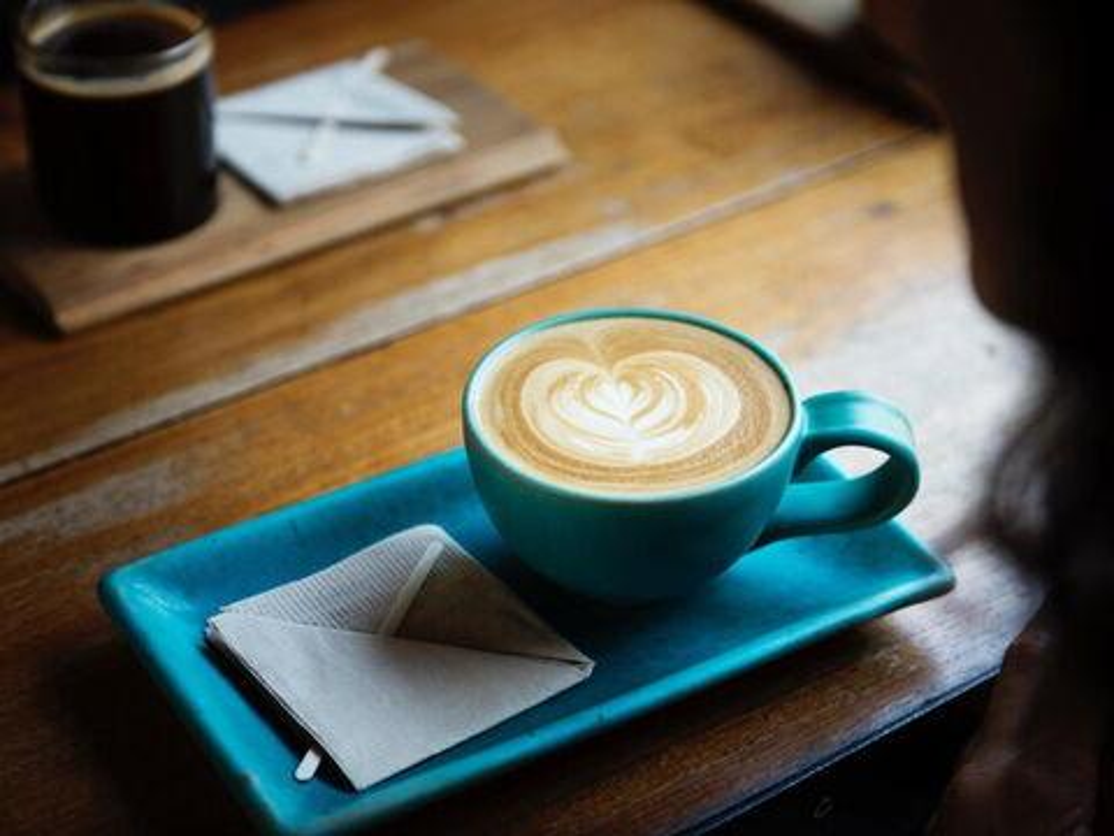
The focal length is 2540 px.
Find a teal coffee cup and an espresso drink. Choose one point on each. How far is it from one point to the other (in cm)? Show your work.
Teal coffee cup: at (685, 514), depth: about 66.4 cm
Espresso drink: at (630, 405), depth: about 70.5 cm
Difference across the image: about 3.2 cm
Depth difference = 70.5 - 66.4 = 4.1 cm
Distance = sqrt(difference across the image^2 + depth difference^2) = sqrt(3.2^2 + 4.1^2) = 5.2 cm
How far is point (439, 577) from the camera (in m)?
0.71
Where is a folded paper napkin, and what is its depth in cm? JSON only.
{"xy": [398, 651], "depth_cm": 68.6}
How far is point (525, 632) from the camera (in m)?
0.69
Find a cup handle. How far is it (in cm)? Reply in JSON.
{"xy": [848, 491], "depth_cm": 70.9}
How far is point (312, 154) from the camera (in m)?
0.93
